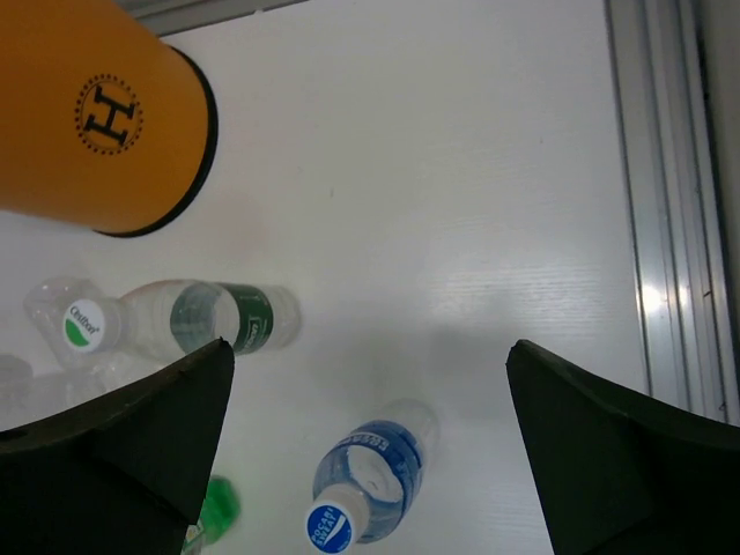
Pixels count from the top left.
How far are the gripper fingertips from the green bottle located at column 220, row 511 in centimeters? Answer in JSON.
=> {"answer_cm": 38.5}
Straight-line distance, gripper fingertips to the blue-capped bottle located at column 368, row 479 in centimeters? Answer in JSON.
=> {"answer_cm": 14.3}
